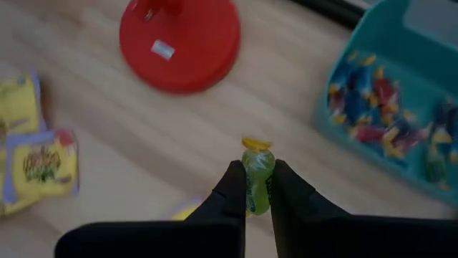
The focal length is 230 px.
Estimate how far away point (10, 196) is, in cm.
26.5
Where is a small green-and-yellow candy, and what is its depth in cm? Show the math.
Position in the image: (257, 170)
Edge pixels: (258, 140), (258, 214)
Span in the image = 214 - 140 = 74 px
Real span ≈ 3.4 cm
Depth = focal length · real span / span in the image = 230 · 3.4 / 74 = 10.6 cm
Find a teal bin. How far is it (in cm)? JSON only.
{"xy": [401, 85], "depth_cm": 26.6}
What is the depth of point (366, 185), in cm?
25.7
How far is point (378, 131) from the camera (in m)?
0.243
